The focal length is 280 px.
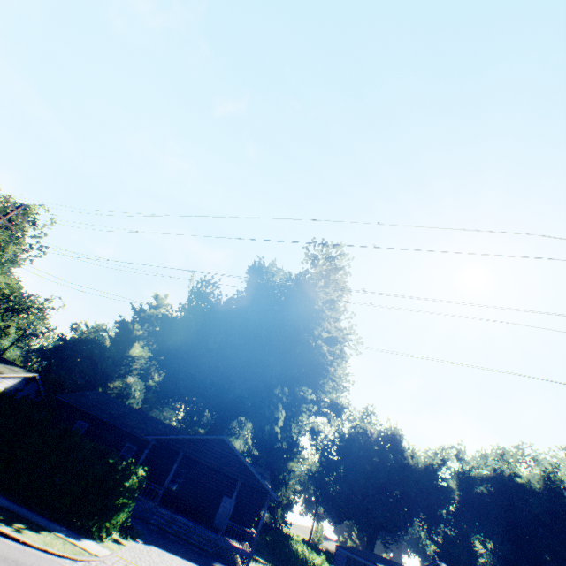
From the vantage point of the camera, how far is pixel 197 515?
23922mm

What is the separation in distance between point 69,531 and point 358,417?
4962 cm

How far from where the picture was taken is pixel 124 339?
4375 cm

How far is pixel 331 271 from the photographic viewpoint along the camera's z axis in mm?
34250

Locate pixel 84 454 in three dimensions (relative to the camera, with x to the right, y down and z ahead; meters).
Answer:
(-9.34, 8.05, 13.31)

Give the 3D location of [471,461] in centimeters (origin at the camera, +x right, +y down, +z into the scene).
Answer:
(2654, 2505, 3978)

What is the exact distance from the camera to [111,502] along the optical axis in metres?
12.6

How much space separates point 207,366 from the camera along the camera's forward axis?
112 ft

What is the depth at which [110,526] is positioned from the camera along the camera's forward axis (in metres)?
12.4

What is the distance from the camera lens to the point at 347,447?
2083 inches

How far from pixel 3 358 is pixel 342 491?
54592mm

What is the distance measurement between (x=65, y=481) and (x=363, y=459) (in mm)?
47615

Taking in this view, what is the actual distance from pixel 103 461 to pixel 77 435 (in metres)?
1.88

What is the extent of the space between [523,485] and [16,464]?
5022 cm

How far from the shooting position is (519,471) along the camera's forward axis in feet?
118

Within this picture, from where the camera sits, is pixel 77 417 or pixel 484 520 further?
pixel 484 520

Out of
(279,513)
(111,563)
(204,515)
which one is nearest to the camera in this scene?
(111,563)

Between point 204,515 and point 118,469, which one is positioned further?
point 204,515

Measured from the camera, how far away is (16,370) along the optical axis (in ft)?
100

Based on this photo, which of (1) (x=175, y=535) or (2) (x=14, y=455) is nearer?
(2) (x=14, y=455)

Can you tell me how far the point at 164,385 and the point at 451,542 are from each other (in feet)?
216

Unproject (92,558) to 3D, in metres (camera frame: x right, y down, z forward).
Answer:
(-6.80, 9.83, 10.09)

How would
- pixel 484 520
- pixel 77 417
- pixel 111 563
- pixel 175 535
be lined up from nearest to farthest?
1. pixel 111 563
2. pixel 175 535
3. pixel 77 417
4. pixel 484 520
